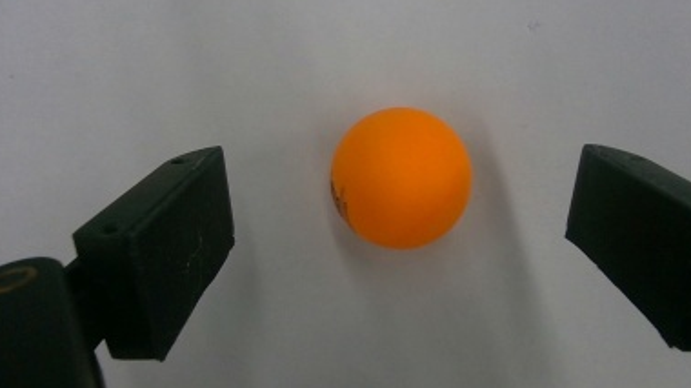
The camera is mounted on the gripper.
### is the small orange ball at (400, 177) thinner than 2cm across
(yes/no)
No

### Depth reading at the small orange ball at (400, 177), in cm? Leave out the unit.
9.8

